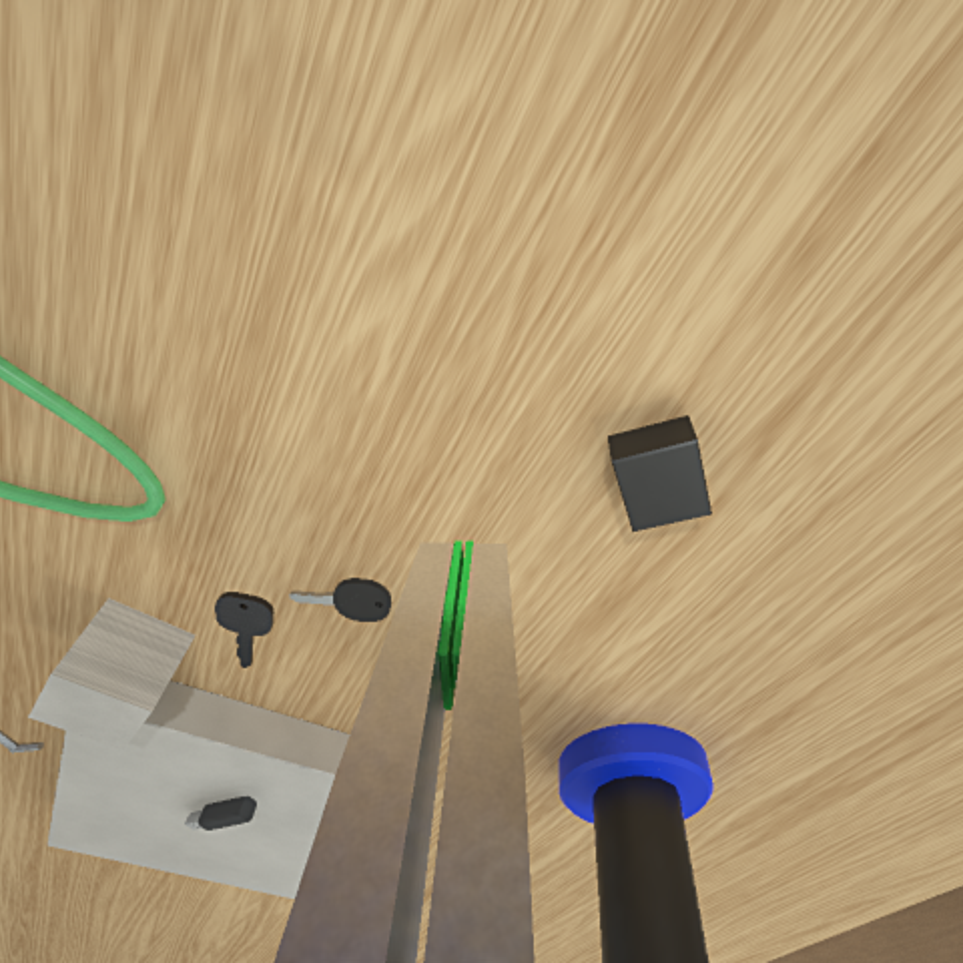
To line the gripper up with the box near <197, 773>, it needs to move 0.172 meters left.
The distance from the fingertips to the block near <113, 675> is 0.246 meters.
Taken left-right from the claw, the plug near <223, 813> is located 0.162 meters left.
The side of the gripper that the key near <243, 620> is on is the left.
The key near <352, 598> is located 0.187 meters from the end effector's fingertips.
